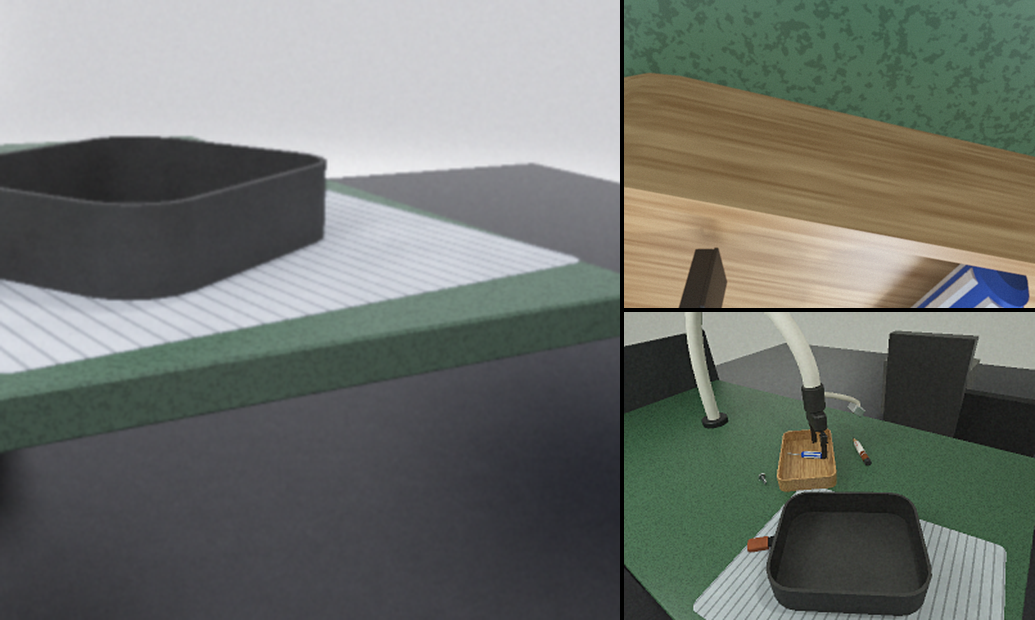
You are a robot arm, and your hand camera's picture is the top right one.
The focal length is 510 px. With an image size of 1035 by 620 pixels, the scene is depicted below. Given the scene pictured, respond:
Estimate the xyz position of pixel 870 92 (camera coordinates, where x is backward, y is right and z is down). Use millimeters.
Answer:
(-115, 9, -14)

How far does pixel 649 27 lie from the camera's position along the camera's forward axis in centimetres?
10.6

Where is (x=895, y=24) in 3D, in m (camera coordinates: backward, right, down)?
(-0.104, 0.014, -0.027)

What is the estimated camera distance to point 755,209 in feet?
0.293

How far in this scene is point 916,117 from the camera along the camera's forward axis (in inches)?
4.71

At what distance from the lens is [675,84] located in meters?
0.110

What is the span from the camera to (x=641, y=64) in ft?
0.365

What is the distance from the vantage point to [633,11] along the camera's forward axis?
103mm

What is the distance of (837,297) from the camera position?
161 mm

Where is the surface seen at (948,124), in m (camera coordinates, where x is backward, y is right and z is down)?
(-0.121, 0.029, -0.007)

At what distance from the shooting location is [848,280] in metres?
0.156

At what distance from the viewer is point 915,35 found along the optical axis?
0.348ft

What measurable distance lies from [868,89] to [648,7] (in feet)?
0.162
